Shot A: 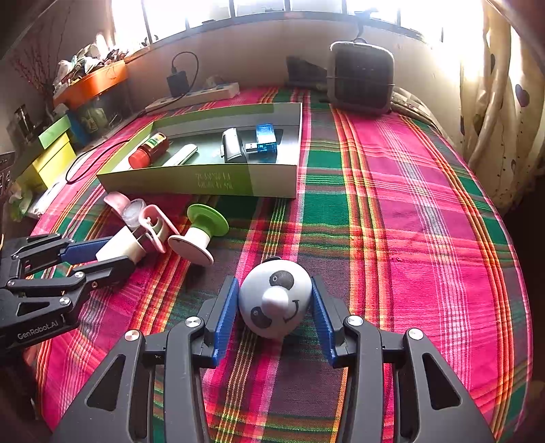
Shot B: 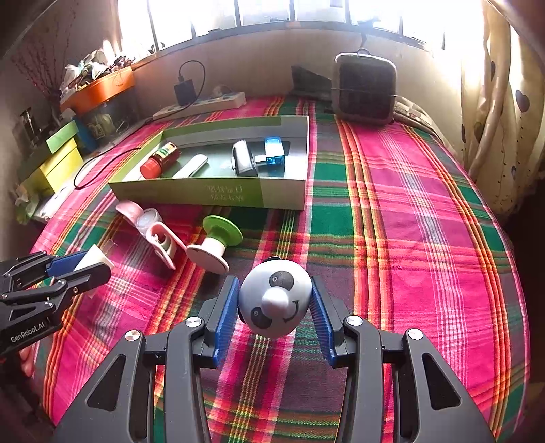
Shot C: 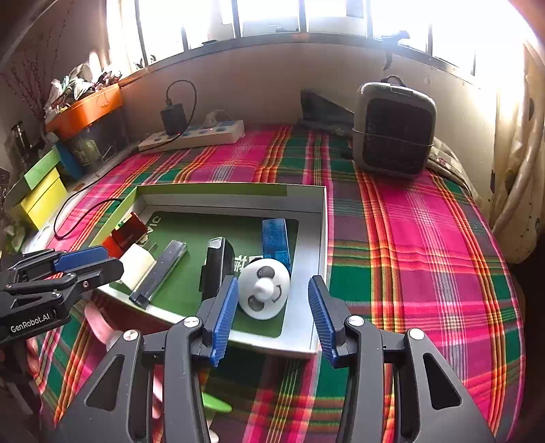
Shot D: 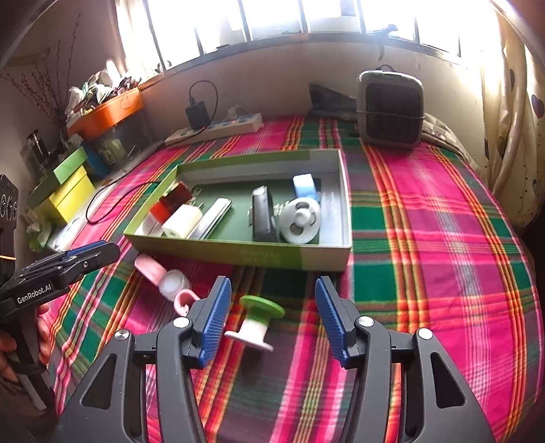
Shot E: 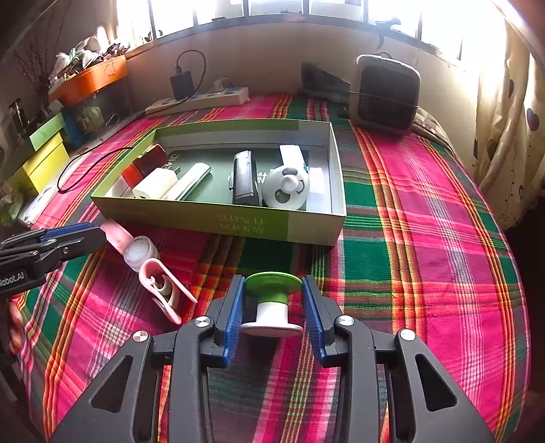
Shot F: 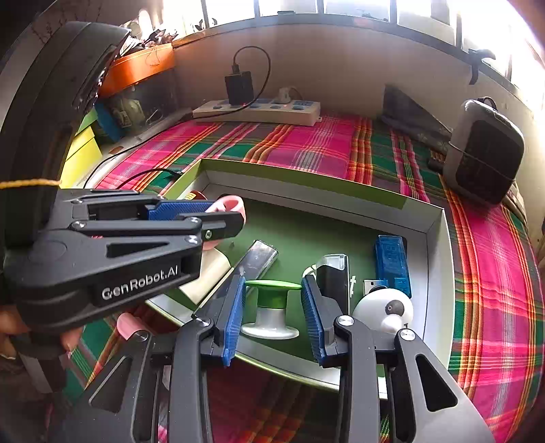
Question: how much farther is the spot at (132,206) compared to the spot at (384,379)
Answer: Close to 25mm.

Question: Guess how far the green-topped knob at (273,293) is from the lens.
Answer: Roughly 111mm.

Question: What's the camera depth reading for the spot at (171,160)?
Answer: The spot at (171,160) sits about 283mm away.

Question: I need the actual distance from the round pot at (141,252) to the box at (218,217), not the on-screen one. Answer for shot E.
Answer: Straight line: 66mm.

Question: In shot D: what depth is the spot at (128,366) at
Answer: It's about 47mm away.

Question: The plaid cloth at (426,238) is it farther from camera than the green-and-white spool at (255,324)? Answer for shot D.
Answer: yep

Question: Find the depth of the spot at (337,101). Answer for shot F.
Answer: It's roughly 356mm from the lens.

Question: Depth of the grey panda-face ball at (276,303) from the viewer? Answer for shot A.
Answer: Estimated at 98mm.

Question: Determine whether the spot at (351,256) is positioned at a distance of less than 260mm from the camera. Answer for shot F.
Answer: yep

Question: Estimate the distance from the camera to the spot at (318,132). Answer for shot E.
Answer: About 223mm from the camera.

